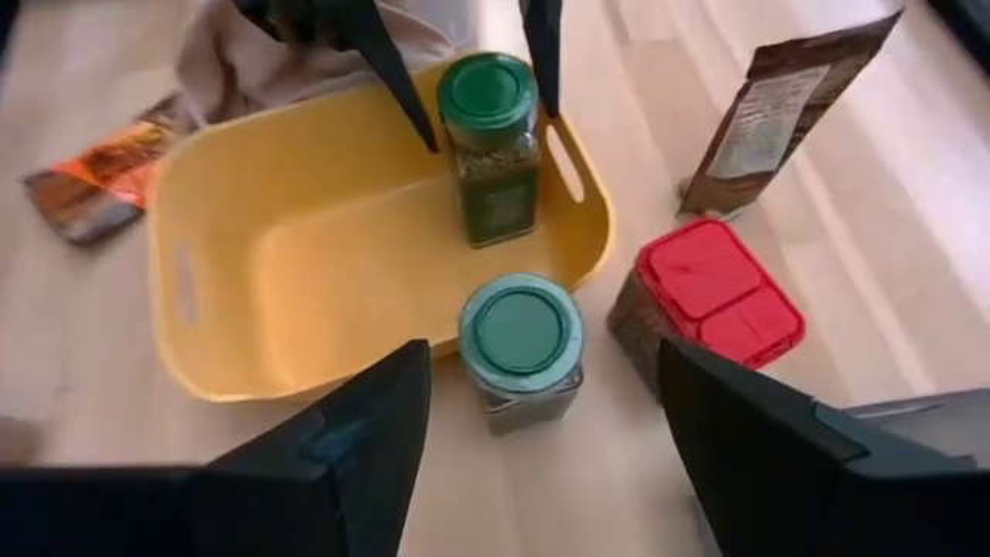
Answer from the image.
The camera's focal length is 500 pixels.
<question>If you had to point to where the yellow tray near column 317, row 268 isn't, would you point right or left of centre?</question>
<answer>Right.</answer>
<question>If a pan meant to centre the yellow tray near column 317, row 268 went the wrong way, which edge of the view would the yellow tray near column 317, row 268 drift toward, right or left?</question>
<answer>Left.</answer>
